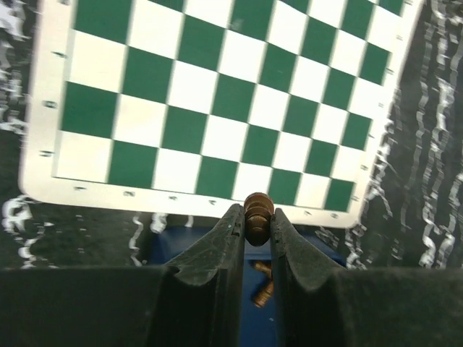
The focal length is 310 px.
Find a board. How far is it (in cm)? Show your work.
Location: (210, 101)
Opposite edges: (30, 85), (387, 114)
Span in the image = sqrt((387 - 30)^2 + (114 - 85)^2) = 358 px
Actual span ≈ 33.7 cm
Depth = focal length * actual span / span in the image = 310 * 33.7 / 358 = 29.2 cm
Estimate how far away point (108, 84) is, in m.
0.240
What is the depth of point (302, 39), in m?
0.295
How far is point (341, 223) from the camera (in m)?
0.371
